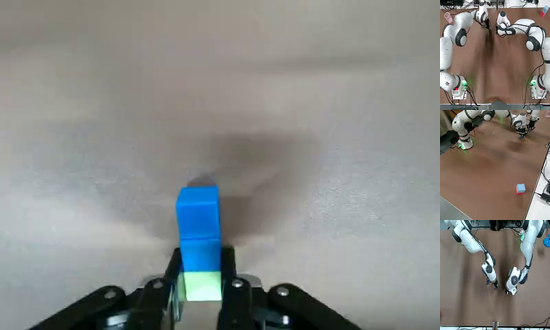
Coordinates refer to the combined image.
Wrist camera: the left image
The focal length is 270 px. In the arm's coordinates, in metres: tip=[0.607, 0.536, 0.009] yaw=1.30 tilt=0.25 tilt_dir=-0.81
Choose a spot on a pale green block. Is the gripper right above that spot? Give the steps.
Pale green block: pixel (203, 285)
Spot straight below the gripper: (206, 259)
Offset right in the image: about 0.003 m
Offset up in the image: about 0.003 m
Image right, in the arm's axes = (cos(yaw), sin(yaw)) = (cos(1.30), sin(1.30)) = (0.267, 0.964)
Image up, in the arm's axes = (-sin(yaw), cos(yaw)) = (-0.964, 0.267)
Move = offset right * image right + offset up * image up = 0.003 * (0.267, 0.964) + 0.003 * (-0.964, 0.267) = (-0.002, 0.004) m
Goal = tip + move = (0.607, 0.536) + (-0.002, 0.004) = (0.605, 0.540) m
Distance to move = sqrt((-0.002)^2 + 0.004^2) = 0.004 m
Lined up (within 0.02 m)? 0.004 < 0.02, so yes
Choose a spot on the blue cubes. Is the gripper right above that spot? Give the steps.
Blue cubes: pixel (199, 221)
Spot straight below the gripper: (206, 259)
Offset right in the image: about 0.002 m
Offset up in the image: about 0.039 m
Image right, in the arm's axes = (cos(yaw), sin(yaw)) = (cos(1.30), sin(1.30)) = (0.267, 0.964)
Image up, in the arm's axes = (-sin(yaw), cos(yaw)) = (-0.964, 0.267)
Move = offset right * image right + offset up * image up = 0.002 * (0.267, 0.964) + 0.039 * (-0.964, 0.267) = (-0.037, 0.012) m
Goal = tip + move = (0.607, 0.536) + (-0.037, 0.012) = (0.570, 0.548) m
Distance to move = sqrt((-0.037)^2 + 0.012^2) = 0.039 m
Lined up (within 0.02 m)? 0.039 >= 0.02, so no
